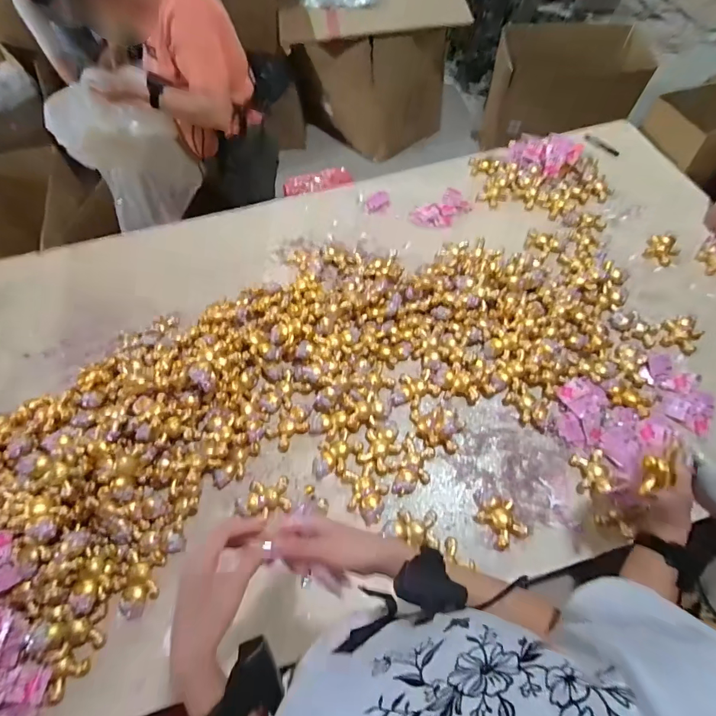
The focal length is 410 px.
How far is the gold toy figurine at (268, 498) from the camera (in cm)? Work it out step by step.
Endpoints: (246, 501), (290, 501)
Actual span ~ 9.0 cm
Span in the image = 290 - 246 = 44 px
Depth = focal length * actual span / span in the image = 410 * 9.0 / 44 = 83.9 cm
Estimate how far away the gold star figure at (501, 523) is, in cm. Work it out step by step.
Endpoints: (481, 501), (509, 547)
Actual span ~ 10.3 cm
Span in the image = sqrt((509 - 481)**2 + (547 - 501)**2) = 54 px
Depth = focal length * actual span / span in the image = 410 * 10.3 / 54 = 78.2 cm
